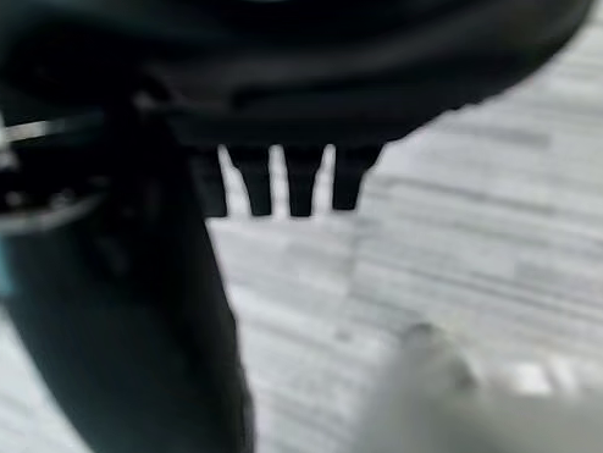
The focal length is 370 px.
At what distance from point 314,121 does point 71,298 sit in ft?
0.18

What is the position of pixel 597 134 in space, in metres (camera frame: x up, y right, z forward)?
(0.151, 0.488, 0.613)

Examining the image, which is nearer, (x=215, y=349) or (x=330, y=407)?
(x=215, y=349)

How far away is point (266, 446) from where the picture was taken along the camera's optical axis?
0.58 m

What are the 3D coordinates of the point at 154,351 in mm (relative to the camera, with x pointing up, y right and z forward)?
(-24, -28, 70)

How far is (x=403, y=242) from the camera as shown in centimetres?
62.9

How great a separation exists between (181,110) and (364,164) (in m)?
0.08

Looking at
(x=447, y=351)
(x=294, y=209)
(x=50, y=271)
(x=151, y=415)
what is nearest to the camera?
(x=50, y=271)

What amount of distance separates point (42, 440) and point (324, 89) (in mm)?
895

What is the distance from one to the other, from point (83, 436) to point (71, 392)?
0.02m

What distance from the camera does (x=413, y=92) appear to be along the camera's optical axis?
0.231 feet

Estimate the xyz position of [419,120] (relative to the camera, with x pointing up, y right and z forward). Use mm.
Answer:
(22, 25, 78)

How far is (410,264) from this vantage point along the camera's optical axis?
2.019ft

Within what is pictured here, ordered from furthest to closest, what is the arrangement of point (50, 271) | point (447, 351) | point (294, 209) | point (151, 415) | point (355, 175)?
point (447, 351)
point (294, 209)
point (355, 175)
point (151, 415)
point (50, 271)

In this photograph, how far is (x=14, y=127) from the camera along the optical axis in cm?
5.9

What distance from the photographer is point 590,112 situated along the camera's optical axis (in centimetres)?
62.6

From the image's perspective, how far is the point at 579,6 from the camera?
0.208 feet

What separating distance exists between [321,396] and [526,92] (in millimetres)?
633

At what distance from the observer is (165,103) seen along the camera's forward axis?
62mm

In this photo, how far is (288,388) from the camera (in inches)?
23.49

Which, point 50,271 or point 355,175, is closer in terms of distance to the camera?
point 50,271

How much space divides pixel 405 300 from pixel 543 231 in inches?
9.51

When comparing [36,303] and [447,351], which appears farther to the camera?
[447,351]
